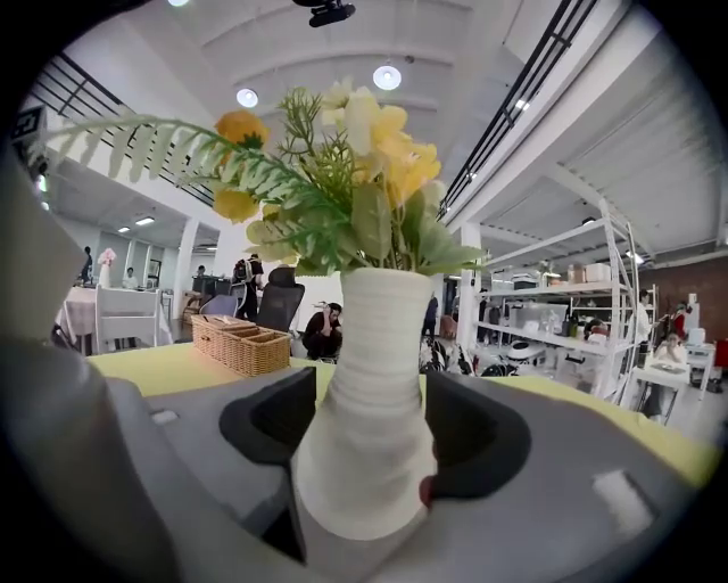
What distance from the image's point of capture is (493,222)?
2807 millimetres

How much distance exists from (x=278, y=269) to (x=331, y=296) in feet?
6.555

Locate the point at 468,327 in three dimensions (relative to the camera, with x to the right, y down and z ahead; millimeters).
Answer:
(1524, 590, 2368)

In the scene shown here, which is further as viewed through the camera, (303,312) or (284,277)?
(303,312)

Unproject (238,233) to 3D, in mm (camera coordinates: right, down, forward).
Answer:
(-3176, -1339, 3579)

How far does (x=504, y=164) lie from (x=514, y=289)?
1470 mm

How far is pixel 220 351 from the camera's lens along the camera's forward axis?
34.5cm

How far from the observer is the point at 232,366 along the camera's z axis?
335 mm

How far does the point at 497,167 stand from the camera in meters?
1.539

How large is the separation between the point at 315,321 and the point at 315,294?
136.7 cm

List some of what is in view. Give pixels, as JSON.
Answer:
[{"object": "ribbed white vase", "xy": [370, 423]}]

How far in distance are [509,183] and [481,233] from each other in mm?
1638

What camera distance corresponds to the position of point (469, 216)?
7.860 ft

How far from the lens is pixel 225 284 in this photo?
9.392 feet

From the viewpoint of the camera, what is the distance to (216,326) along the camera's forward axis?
36.0cm

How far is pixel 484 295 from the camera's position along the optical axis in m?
2.103

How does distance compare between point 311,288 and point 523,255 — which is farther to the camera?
point 311,288

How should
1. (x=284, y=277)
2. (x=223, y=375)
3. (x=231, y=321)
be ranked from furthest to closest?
(x=284, y=277)
(x=231, y=321)
(x=223, y=375)
